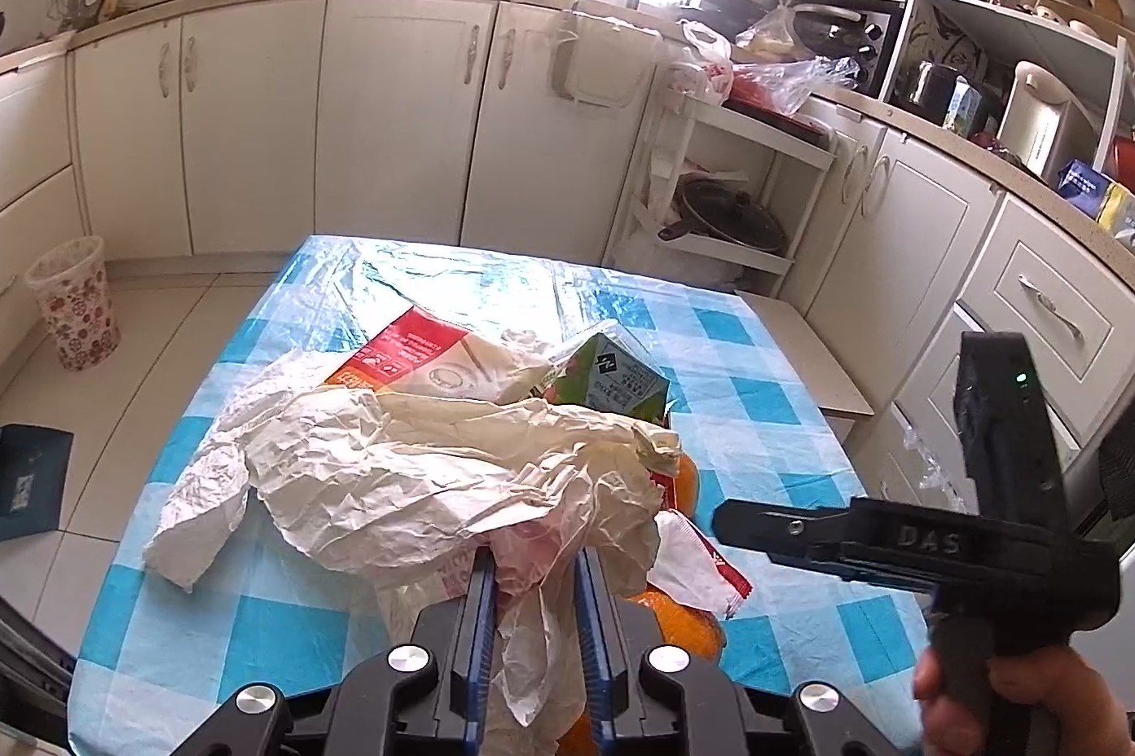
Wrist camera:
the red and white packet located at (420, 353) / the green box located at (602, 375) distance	9.4 centimetres
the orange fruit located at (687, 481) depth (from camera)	27.7 centimetres
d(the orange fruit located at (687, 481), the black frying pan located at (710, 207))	95.6 centimetres
